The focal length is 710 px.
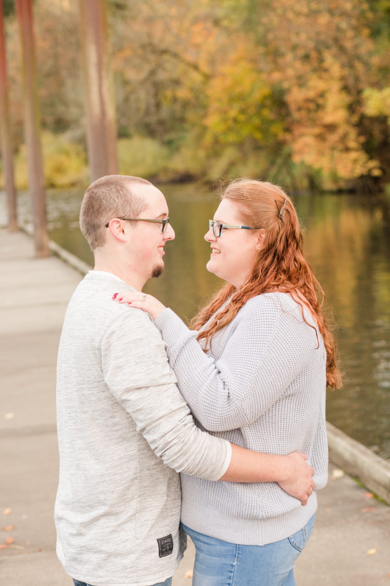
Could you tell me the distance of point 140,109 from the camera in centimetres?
4488

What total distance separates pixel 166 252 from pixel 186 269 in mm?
3571

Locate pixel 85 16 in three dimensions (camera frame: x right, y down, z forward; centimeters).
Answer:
(-136, -341, 876)

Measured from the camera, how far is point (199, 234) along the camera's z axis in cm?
2233

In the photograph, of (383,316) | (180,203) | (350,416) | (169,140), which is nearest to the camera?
(350,416)

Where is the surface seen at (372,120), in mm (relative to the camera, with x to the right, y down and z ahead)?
(7863, -7620, 31391)

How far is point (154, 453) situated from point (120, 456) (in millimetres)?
100

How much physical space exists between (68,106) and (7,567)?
49234mm

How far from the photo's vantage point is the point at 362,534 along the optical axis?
12.4 ft

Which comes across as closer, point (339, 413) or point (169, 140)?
point (339, 413)

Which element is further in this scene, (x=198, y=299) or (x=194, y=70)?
(x=194, y=70)

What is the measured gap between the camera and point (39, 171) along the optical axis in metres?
16.6

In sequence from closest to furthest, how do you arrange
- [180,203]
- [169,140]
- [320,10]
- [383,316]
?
[383,316] → [320,10] → [180,203] → [169,140]

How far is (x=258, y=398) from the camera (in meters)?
1.91

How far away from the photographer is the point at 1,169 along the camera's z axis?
55.9 meters

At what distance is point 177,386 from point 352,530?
2346mm

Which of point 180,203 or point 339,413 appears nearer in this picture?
point 339,413

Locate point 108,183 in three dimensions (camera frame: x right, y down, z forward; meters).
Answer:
(-0.25, -0.31, 2.03)

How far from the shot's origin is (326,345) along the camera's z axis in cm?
225

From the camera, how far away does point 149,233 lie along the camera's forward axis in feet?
6.80

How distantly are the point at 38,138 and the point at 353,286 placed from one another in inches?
328

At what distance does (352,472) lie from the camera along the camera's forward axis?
4.59 metres

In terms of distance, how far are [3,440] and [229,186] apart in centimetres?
377
